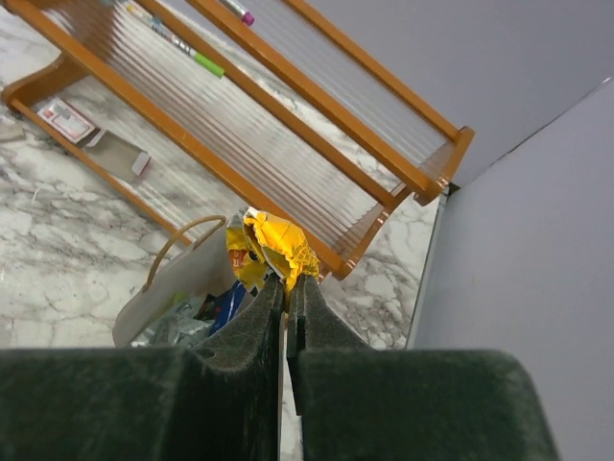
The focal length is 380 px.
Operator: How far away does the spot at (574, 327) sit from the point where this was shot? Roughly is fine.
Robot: 40 cm.
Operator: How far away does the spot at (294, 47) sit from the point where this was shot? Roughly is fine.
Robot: 35 cm.
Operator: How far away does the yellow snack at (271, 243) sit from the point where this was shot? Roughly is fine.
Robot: 14 cm.
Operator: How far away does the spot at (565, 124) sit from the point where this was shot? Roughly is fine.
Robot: 58 cm.
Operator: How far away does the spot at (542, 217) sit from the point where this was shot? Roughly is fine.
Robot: 53 cm.
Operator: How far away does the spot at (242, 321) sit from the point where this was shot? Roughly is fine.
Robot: 9 cm.
